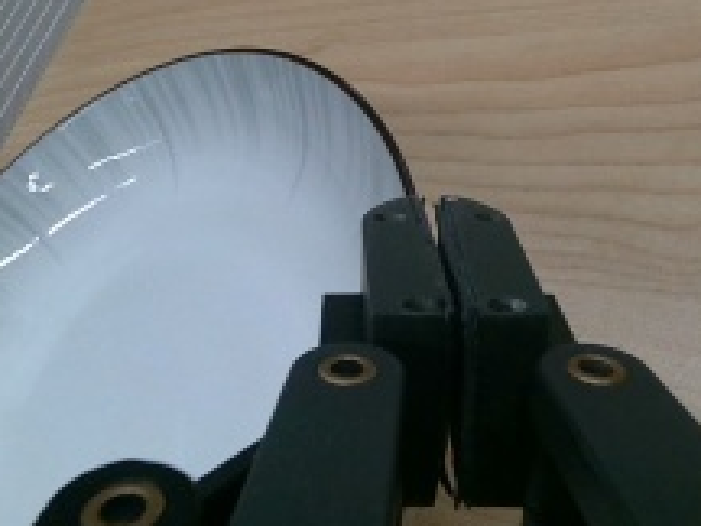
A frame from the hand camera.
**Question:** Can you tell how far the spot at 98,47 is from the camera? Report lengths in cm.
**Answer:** ~31.1 centimeters

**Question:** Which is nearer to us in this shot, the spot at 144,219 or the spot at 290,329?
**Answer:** the spot at 290,329

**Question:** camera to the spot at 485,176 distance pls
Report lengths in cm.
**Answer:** ~19.9 centimeters

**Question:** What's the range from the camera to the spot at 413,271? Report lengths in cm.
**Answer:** ~8.7 centimeters

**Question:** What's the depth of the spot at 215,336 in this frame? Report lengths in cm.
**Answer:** ~19.1 centimeters

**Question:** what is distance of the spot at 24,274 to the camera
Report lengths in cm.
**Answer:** ~22.0 centimeters

